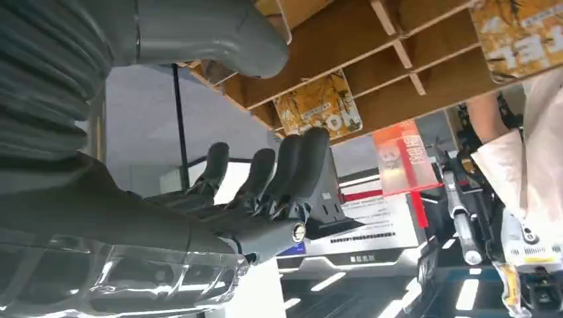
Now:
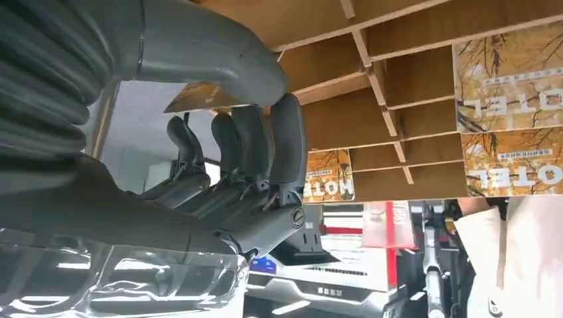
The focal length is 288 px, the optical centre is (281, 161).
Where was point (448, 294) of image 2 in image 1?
[479, 235]
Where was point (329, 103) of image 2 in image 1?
[310, 25]
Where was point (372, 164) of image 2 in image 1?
[373, 81]
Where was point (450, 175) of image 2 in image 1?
[466, 73]
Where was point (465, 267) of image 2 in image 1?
[491, 203]
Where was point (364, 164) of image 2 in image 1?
[365, 84]
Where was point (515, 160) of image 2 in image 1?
[545, 21]
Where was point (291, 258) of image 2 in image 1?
[317, 231]
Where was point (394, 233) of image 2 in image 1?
[414, 174]
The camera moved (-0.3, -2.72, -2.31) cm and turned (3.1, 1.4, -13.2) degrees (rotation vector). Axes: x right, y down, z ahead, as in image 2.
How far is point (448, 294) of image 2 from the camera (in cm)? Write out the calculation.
In image 1: (479, 235)
Lens distortion: small
With the camera's turn undone = (479, 235) rotated by (-3.1, -1.4, 13.2) degrees = (449, 293)
Disparity in x = 449 - 448 = 1 px, too small to triangulate
Estimated depth ~ 178.7 cm
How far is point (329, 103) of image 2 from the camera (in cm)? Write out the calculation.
In image 1: (310, 25)
Lens distortion: small
With the camera's turn undone = (310, 25) rotated by (-3.1, -1.4, 13.2) degrees = (330, 53)
Disparity in y = 53 - 103 = -50 px
Pixels from centre = 53 - 161 = -108 px
Depth = (focal length * move down - pixels from centre * move ahead) / disparity = (288 * (-2.72) - (-108) * (-2.31)) / (-50) = (-783.36 - 249.48) / (-50) = -1032.84 / (-50) = 20.7 cm
